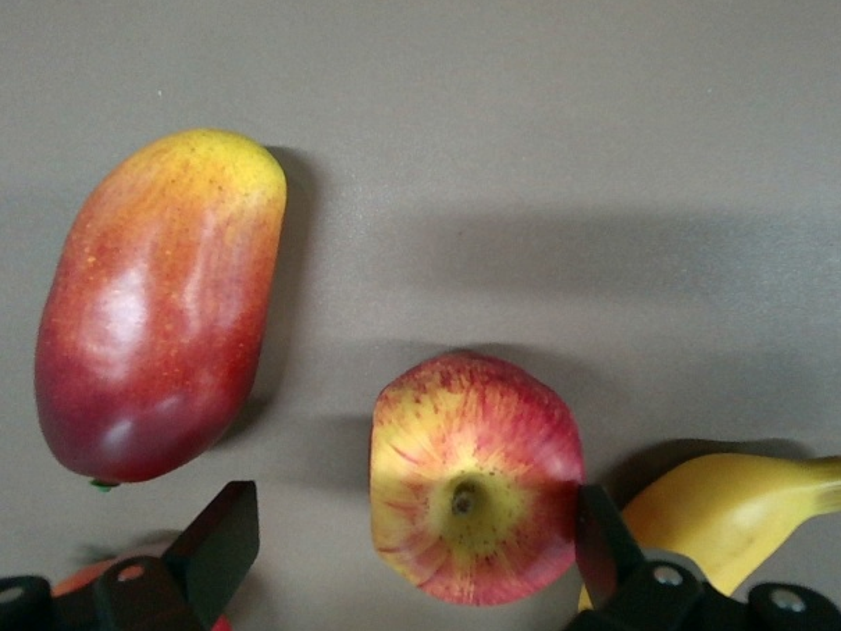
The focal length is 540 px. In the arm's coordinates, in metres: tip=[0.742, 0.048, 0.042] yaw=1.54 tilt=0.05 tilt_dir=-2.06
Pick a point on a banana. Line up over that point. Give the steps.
Banana: pixel (737, 503)
Going straight down, the gripper lands at: (415, 512)
Gap right in the picture ≈ 0.104 m
Gap up in the picture ≈ -0.004 m
Picture right, in the arm's axes = (cos(yaw), sin(yaw)) = (cos(1.54), sin(1.54)) = (0.031, 1.000)
Picture up, in the arm's axes = (-sin(yaw), cos(yaw)) = (-1.000, 0.031)
Move = gap right × picture right + gap up × picture up = 0.104 × (0.031, 1.000) + (-0.004) × (-1.000, 0.031) = (0.007, 0.104) m
Goal = tip + move = (0.742, 0.048) + (0.007, 0.104) = (0.749, 0.152) m
Length of the move = √(0.007² + 0.104²) = 0.104 m
Lined up to begin with (within 0.02 m)? 0.104 ≥ 0.02, so no
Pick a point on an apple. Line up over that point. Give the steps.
Apple: pixel (473, 477)
Going straight down, the gripper lands at: (415, 512)
Gap right in the picture ≈ 0.017 m
Gap up in the picture ≈ 0.019 m
Picture right, in the arm's axes = (cos(yaw), sin(yaw)) = (cos(1.54), sin(1.54)) = (0.031, 1.000)
Picture up, in the arm's axes = (-sin(yaw), cos(yaw)) = (-1.000, 0.031)
Move = gap right × picture right + gap up × picture up = 0.017 × (0.031, 1.000) + 0.019 × (-1.000, 0.031) = (-0.018, 0.018) m
Goal = tip + move = (0.742, 0.048) + (-0.018, 0.018) = (0.724, 0.066) m
Length of the move = √((-0.018)² + 0.018²) = 0.025 m
Lined up to begin with (within 0.02 m)? 0.025 ≥ 0.02, so no
